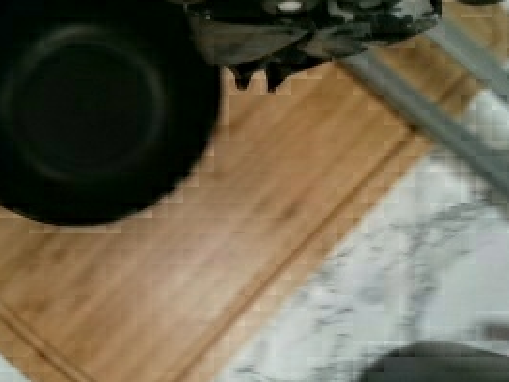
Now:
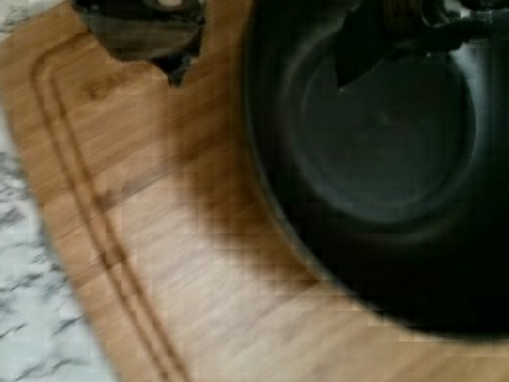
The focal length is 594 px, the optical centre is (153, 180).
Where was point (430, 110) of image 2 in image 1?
[120, 90]
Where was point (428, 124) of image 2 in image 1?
[121, 99]
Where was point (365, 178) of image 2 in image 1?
[85, 145]
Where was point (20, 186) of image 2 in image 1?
out of view
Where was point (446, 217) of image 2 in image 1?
[143, 156]
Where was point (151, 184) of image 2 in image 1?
out of view
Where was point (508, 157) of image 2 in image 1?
[174, 106]
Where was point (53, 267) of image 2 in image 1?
out of view
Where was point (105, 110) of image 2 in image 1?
out of view
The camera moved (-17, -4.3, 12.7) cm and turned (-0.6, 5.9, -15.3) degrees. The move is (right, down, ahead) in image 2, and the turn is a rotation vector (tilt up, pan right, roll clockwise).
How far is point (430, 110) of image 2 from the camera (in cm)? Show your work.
Same point in image 1: (120, 90)
Lens distortion: small
Corrected for the turn = (120, 90) rotated by (0.6, -5.9, 15.3) degrees = (85, 69)
Parallax in x = 85 - 430 = -345 px
Pixels from centre = 85 - 153 = -68 px
Depth = (focal length × move right - pixels from centre × move ahead) / parallax = (594 × (-17) - (-68) × 12.7) / (-345) = (-10098 - (-863.6)) / (-345) = -9234.4 / (-345) = 26.8 cm
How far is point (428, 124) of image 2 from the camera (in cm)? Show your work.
Same point in image 1: (121, 99)
Lens distortion: small
Corrected for the turn = (121, 99) rotated by (0.6, -5.9, 15.3) degrees = (83, 78)
Parallax in x = 83 - 428 = -345 px
Pixels from centre = 83 - 153 = -70 px
Depth = (focal length × move right - pixels from centre × move ahead) / parallax = (594 × (-17) - (-70) × 12.7) / (-345) = (-10098 - (-889)) / (-345) = -9209 / (-345) = 26.7 cm
